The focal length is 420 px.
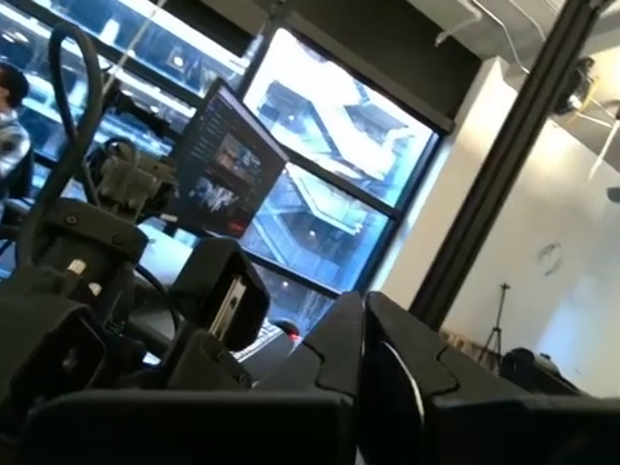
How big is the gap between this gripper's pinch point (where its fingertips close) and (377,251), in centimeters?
349.4

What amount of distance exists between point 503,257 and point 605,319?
76.5 cm

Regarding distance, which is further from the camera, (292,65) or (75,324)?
(292,65)

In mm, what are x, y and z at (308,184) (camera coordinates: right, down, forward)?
(-14, -392, 3399)

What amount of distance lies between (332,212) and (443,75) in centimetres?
142.2

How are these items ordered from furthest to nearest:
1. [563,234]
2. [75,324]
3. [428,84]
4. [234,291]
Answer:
1. [428,84]
2. [563,234]
3. [234,291]
4. [75,324]

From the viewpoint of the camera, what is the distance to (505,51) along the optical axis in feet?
10.532

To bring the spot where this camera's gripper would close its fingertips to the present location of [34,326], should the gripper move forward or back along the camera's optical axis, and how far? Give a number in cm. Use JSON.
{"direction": "forward", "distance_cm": 3.6}

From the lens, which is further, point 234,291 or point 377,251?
point 377,251

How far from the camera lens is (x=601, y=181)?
9.888ft

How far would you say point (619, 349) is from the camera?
266.1 centimetres

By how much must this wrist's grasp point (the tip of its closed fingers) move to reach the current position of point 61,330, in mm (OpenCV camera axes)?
(-102, 15, 41)

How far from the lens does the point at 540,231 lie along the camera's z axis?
10.145 ft

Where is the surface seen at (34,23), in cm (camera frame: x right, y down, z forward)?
(-183.0, -138.5, 280.6)

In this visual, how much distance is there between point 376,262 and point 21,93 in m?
2.655

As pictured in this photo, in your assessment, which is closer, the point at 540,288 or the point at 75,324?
the point at 75,324

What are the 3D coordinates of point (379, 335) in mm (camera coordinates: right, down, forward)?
(14, 20, 82)

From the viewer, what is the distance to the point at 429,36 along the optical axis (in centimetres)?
328.3

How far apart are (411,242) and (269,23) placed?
6.413 feet

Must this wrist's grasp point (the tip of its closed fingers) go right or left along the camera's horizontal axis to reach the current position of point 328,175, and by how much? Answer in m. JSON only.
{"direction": "right", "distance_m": 0.140}

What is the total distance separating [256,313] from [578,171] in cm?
355.0

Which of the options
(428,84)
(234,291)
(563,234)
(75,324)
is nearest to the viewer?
(75,324)

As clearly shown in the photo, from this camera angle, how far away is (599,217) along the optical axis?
2916 mm

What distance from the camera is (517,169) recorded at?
0.490 metres

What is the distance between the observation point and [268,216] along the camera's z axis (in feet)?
10.987

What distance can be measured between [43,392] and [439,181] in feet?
11.095

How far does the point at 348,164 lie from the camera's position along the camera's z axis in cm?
343.1
